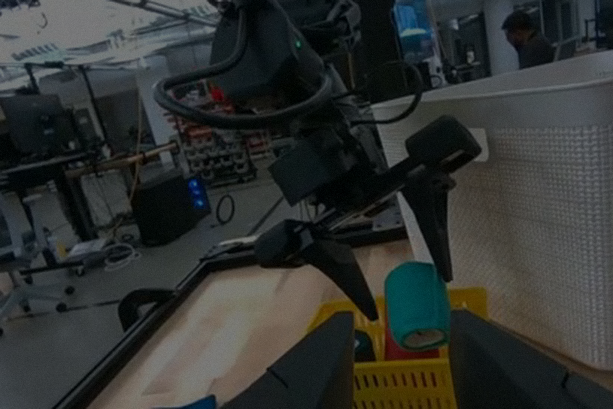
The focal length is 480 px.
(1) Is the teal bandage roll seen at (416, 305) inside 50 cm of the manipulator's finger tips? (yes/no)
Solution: Yes
